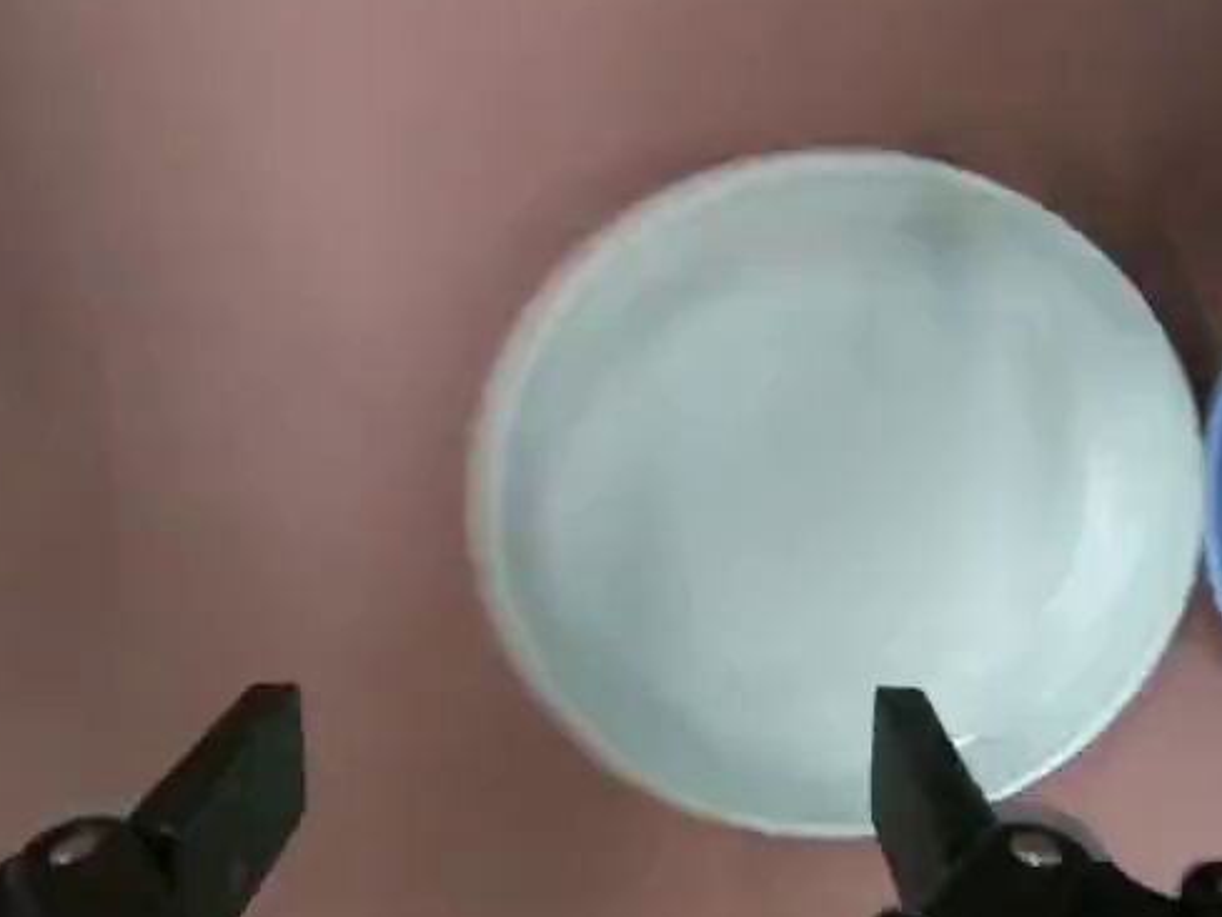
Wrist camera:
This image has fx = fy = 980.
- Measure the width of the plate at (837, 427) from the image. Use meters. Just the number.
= 0.217
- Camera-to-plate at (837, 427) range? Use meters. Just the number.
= 0.297
